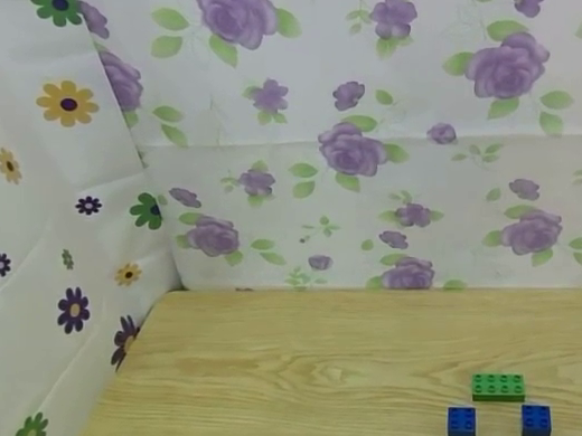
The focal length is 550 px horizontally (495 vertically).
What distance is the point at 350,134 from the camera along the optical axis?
2.213 ft

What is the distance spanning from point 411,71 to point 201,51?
230 millimetres

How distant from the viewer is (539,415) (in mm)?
577

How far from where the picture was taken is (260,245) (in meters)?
0.829

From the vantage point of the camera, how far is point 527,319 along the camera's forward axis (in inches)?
28.77

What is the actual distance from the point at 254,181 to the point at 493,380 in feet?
1.366

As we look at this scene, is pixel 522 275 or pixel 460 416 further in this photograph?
pixel 522 275

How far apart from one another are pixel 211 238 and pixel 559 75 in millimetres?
529

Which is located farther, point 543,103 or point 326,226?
point 326,226

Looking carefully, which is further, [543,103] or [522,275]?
[522,275]

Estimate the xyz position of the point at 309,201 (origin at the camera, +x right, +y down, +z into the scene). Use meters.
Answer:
(0.026, -0.025, 0.756)

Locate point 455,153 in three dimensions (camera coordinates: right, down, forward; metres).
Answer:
(0.203, -0.089, 0.661)

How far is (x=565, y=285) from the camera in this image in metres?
0.751

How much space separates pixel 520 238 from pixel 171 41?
0.515 m

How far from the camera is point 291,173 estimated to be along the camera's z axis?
72.8 centimetres

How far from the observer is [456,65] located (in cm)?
58.6

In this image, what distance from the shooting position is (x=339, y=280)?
0.850 m

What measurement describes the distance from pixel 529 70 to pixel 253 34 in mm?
302

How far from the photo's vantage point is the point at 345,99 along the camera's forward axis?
0.644 m

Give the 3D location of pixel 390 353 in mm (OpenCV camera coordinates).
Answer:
(136, 208, 742)

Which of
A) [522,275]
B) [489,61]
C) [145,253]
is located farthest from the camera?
[145,253]

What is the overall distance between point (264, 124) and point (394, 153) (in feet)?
0.533

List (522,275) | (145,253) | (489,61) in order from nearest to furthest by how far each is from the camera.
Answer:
(489,61) < (522,275) < (145,253)
